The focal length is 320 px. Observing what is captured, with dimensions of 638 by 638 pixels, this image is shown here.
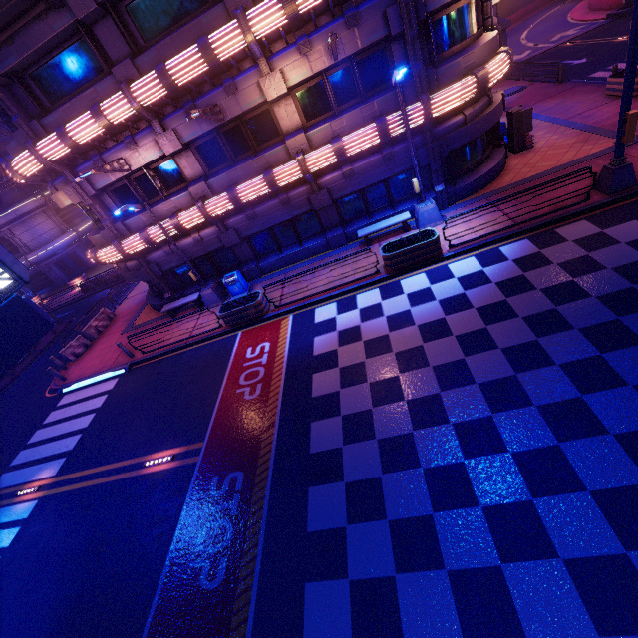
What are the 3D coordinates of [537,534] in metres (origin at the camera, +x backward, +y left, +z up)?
(-5.51, -3.78, -3.73)

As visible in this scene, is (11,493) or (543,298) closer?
(543,298)

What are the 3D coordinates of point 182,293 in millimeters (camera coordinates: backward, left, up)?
(-18641, 7951, 1485)

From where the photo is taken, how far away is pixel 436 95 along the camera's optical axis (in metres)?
12.0

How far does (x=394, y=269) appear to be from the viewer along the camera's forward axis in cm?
1273

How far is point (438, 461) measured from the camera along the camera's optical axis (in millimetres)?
7047

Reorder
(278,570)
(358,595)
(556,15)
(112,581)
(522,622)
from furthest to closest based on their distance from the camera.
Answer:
(556,15) > (112,581) > (278,570) > (358,595) > (522,622)

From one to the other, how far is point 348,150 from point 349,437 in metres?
11.0

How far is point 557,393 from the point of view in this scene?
7.10m

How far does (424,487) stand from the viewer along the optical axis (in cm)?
676

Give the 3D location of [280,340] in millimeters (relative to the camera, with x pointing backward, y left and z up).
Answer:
(-12805, 1541, -860)

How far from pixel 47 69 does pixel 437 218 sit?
55.9 feet

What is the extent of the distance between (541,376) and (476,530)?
12.6 ft

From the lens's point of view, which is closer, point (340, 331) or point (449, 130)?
point (340, 331)

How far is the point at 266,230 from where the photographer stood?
16.8 metres

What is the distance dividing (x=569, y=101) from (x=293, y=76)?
17355mm

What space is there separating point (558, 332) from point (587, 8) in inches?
2115

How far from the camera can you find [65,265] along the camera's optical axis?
128 feet

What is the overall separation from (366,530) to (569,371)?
5803 millimetres

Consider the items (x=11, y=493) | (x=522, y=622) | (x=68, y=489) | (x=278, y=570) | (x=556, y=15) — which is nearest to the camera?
(x=522, y=622)

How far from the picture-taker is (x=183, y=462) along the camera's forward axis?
1002cm

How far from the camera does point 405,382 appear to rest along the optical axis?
893 centimetres
